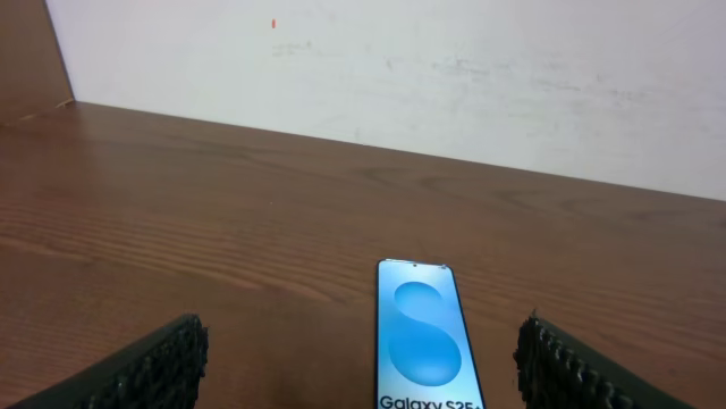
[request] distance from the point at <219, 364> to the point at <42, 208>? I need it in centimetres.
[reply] 28.8 cm
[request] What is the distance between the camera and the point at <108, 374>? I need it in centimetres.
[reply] 6.2 cm
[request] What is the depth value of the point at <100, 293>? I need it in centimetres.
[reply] 30.0 cm
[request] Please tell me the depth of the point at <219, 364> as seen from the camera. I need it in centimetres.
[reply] 26.2 cm
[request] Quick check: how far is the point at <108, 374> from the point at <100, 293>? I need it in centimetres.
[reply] 29.8 cm
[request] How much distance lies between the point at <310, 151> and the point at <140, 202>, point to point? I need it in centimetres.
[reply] 24.9 cm
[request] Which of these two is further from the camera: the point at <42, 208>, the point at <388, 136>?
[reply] the point at <388, 136>
